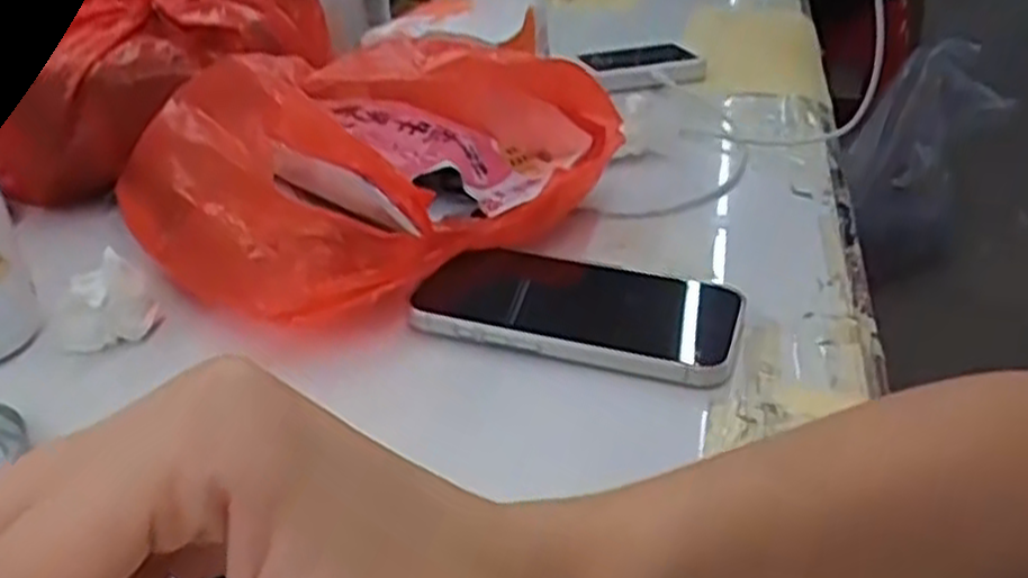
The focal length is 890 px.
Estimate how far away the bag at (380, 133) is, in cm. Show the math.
Endpoints: (114, 188), (624, 136)
Actual size ≈ 27.2 cm
Size in pixels = √((624 − 114)² + (188 − 136)²) = 513 px
Distance from the camera = focal length × actual size / size in pixels = 890 × 27.2 / 513 = 47.2 cm
